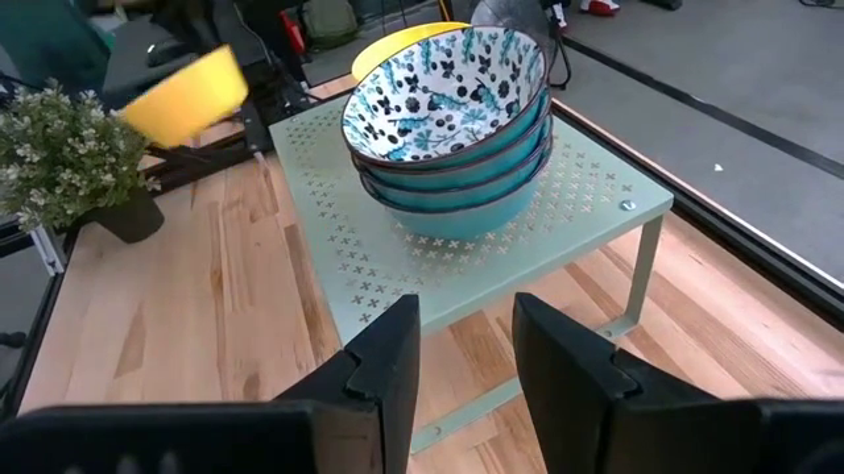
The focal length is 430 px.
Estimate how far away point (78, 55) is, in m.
2.288
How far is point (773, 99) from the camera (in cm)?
197.7
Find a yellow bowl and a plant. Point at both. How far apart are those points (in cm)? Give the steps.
Yellow bowl: pixel (201, 94), depth ≈ 42.6 cm
Plant: pixel (71, 150), depth ≈ 50.2 cm
Offset across the image ≈ 20.1 cm
Depth offset = 50.2 - 42.6 = 7.6 cm
Total distance = sqrt(offset across the image^2 + depth offset^2) = sqrt(20.1^2 + 7.6^2) = 21.5 cm
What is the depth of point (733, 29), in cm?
247.5
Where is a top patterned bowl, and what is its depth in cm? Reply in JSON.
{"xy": [446, 98], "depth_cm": 28.9}
